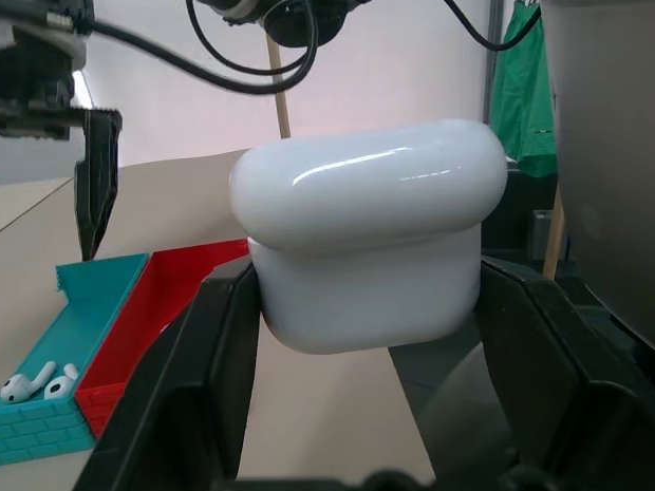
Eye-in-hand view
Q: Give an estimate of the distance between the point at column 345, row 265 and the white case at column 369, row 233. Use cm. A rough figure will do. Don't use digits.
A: One centimetre.
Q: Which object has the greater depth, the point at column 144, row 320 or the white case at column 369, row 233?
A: The point at column 144, row 320.
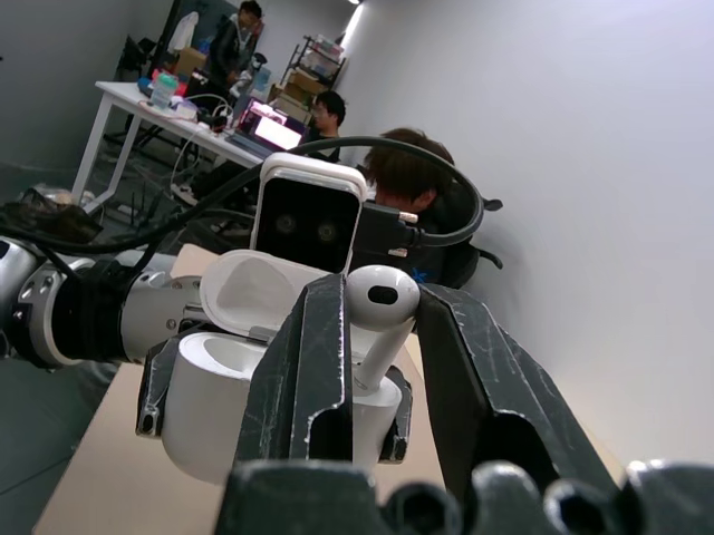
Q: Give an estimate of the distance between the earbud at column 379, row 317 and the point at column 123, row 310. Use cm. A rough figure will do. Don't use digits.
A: Twenty-two centimetres.
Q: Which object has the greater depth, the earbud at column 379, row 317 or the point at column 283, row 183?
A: The point at column 283, row 183.
